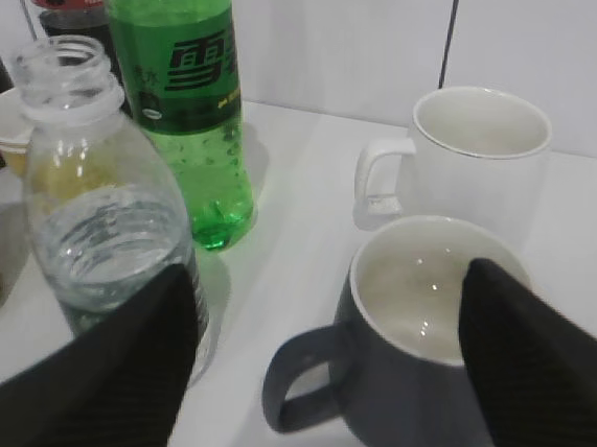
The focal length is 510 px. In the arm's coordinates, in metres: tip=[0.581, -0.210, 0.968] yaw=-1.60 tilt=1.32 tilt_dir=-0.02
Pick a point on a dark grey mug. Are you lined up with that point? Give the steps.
Dark grey mug: pixel (403, 398)
Where the gripper would land if lowered straight down: below the image
Gap right in the image ≈ 0.026 m
Gap up in the image ≈ 0.026 m
Image right, in the arm's axes = (cos(yaw), sin(yaw)) = (cos(-1.60), sin(-1.60)) = (-0.029, -1.000)
Image up, in the arm's axes = (-sin(yaw), cos(yaw)) = (1.000, -0.029)
Move = gap right * image right + gap up * image up = 0.026 * (-0.029, -1.000) + 0.026 * (1.000, -0.029) = (0.025, -0.027) m
Goal = tip + move = (0.581, -0.210) + (0.025, -0.027) = (0.606, -0.237) m
Distance to move = sqrt(0.025^2 + (-0.027)^2) = 0.037 m
Lined up (within 0.02 m)? 0.037 >= 0.02, so no
